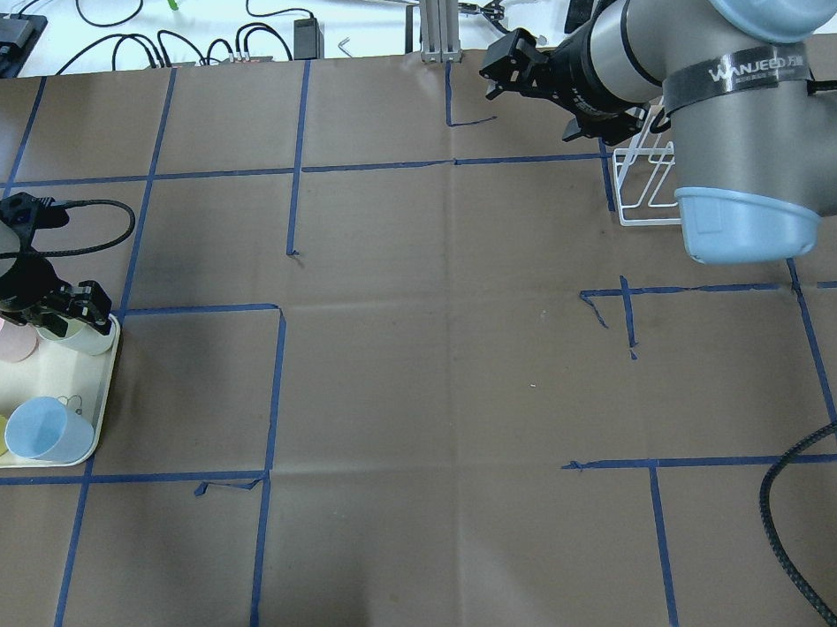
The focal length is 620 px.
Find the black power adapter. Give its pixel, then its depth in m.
(308, 39), 1.197 m
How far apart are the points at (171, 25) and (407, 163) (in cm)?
66.4
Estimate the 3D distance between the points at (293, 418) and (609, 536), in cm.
42.8
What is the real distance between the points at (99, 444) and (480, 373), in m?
0.515
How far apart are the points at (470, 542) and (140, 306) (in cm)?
57.9
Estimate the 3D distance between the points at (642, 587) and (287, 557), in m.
0.424
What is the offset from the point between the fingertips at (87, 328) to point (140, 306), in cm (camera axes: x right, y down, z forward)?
2.9, -3.0, 8.6
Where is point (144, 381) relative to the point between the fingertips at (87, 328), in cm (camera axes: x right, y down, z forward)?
5.7, 7.5, 4.1
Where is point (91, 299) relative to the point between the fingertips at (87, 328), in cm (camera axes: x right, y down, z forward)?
5.9, -3.7, -9.5
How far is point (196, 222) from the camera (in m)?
0.964
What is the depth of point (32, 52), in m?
1.247
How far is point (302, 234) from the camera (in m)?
0.944
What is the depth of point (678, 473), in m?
0.770
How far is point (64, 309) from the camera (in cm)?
73.9
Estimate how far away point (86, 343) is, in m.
0.839
